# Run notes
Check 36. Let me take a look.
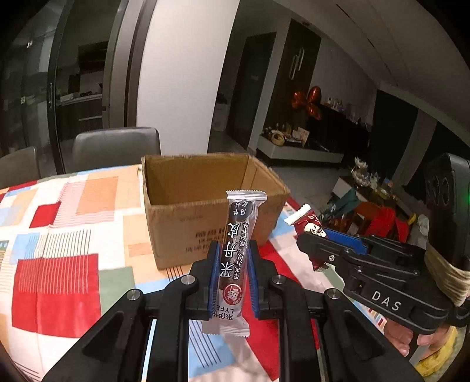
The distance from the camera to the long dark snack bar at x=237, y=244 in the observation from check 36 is 116 mm.
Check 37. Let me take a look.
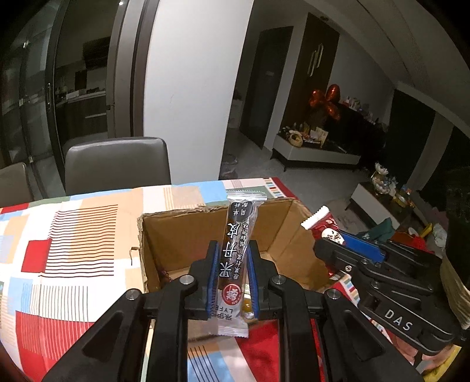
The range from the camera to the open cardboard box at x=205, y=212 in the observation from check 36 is 241 mm.
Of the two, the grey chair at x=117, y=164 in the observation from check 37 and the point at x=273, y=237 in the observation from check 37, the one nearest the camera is the point at x=273, y=237 in the observation from check 37.
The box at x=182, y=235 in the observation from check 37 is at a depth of 235 mm.
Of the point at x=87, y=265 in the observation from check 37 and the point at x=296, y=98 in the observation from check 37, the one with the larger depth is the point at x=296, y=98 in the observation from check 37.
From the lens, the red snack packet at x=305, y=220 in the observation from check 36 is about 157 mm away.
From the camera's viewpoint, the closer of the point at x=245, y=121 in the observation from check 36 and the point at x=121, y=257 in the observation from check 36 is the point at x=121, y=257 in the observation from check 36.
